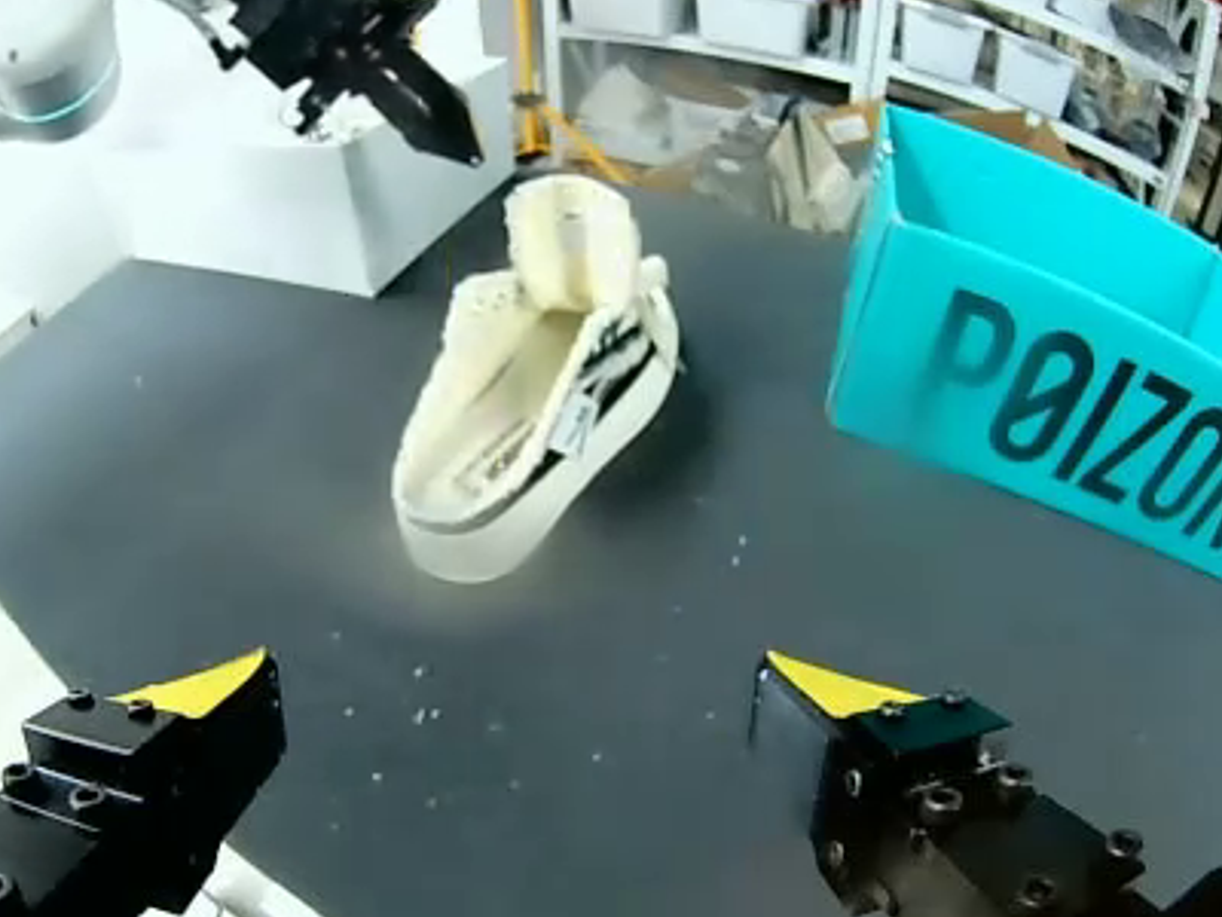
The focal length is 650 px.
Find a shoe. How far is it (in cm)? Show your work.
Location: (597, 365)
Endpoints: (429, 573), (630, 220)
Size in the image = √((630 − 429)² + (573 − 220)²) = 406 px
Physical size ≈ 21.6 cm
Depth = focal length × physical size ÷ size in the image = 650 × 21.6 ÷ 406 = 34.6 cm
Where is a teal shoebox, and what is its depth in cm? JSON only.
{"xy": [1046, 340], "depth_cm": 27.1}
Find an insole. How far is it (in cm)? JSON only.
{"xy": [481, 441], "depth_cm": 37.2}
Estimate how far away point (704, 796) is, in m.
0.246
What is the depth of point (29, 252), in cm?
115.1
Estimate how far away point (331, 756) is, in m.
0.269
